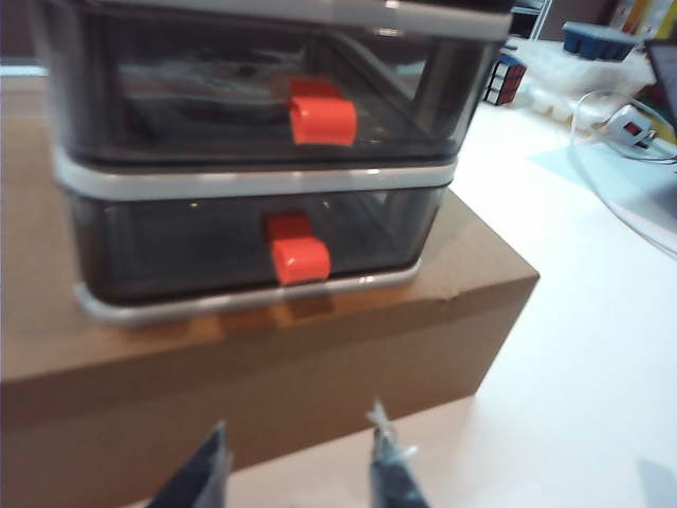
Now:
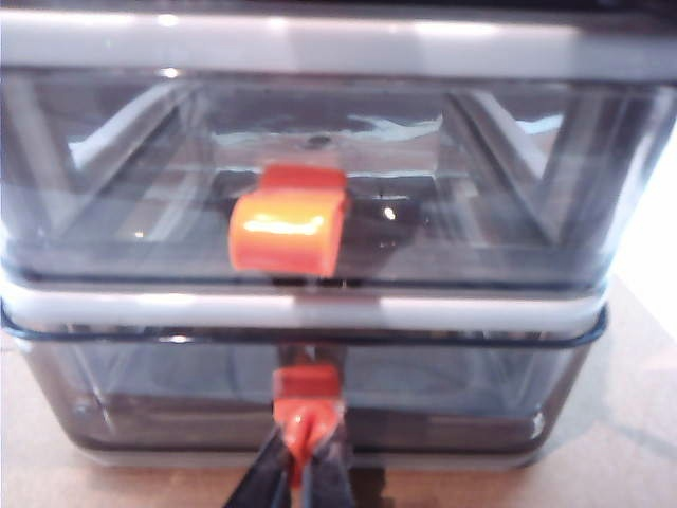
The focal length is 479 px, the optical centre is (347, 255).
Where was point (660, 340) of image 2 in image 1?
[462, 204]
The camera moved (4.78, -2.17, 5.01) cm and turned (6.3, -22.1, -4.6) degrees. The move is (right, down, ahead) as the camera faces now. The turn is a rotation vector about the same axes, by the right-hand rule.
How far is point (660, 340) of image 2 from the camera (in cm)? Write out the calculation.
Same point in image 1: (462, 204)
Lens distortion: small
With the camera's turn undone = (462, 204) rotated by (-6.3, 22.1, 4.6) degrees = (691, 272)
Disparity in y = 272 - 340 = -68 px
Pixels from centre = 272 - 255 = 17 px
Depth = (focal length * move down - pixels from centre * move ahead) / disparity = (479 * (-2.17) - 17 * 5.01) / (-68) = (-1039.43 - 85.17) / (-68) = -1124.6 / (-68) = 16.5 cm
